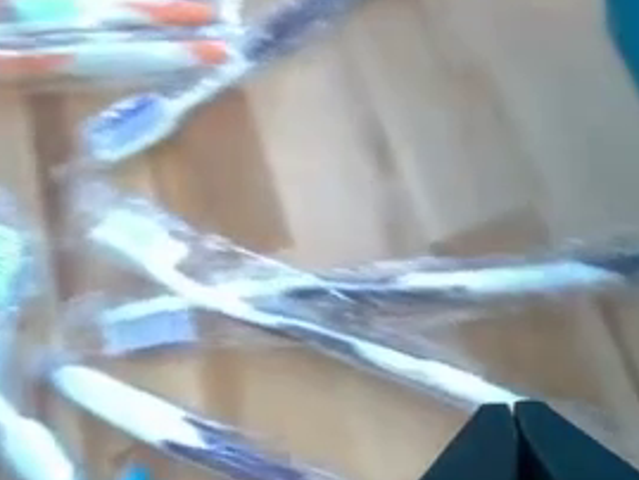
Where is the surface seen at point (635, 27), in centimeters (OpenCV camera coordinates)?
(10.1, -6.8, 23.8)

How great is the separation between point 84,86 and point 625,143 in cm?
21.0

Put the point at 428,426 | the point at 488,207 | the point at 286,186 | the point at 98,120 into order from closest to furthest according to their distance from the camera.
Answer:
the point at 428,426 < the point at 488,207 < the point at 286,186 < the point at 98,120

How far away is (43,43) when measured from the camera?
1.077ft

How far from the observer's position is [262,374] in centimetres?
25.7

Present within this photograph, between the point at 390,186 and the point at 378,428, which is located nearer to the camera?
the point at 378,428

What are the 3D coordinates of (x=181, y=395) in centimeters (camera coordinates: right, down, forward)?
(-4.4, 5.2, 26.2)

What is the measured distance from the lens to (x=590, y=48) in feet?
0.90

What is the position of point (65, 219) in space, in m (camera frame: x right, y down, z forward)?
(-0.091, -0.007, 0.304)

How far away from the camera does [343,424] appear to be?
24.2 cm

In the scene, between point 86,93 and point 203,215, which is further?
point 86,93

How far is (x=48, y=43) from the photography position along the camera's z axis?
328 millimetres

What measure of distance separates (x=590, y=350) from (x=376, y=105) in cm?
12.0

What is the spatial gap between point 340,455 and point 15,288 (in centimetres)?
13.4

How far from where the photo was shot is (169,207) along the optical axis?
29.4cm

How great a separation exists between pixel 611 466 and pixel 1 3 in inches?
13.12

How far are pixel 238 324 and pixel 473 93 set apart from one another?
11.7cm

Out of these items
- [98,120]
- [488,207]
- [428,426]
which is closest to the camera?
[428,426]

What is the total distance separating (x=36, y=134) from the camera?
32.4 cm

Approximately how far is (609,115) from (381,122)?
0.08 m

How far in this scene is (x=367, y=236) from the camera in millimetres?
267

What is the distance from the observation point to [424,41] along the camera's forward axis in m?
0.29
